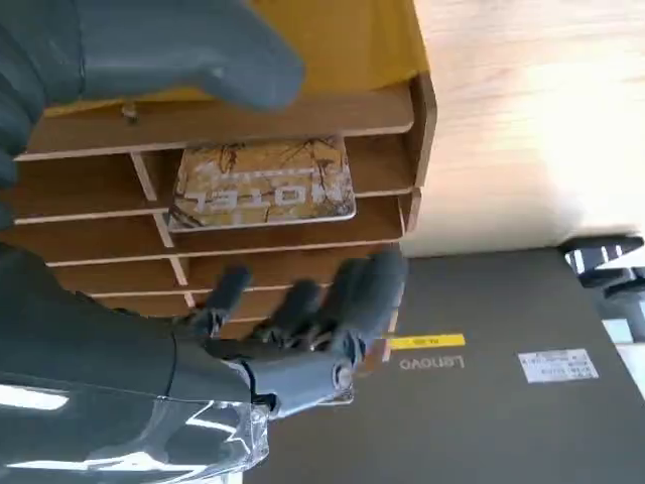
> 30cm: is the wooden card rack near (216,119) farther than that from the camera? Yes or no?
No.
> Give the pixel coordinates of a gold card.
(262,184)
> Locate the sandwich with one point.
This photo doesn't show any sandwich.
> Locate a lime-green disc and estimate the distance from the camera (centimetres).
I can't spot any lime-green disc.
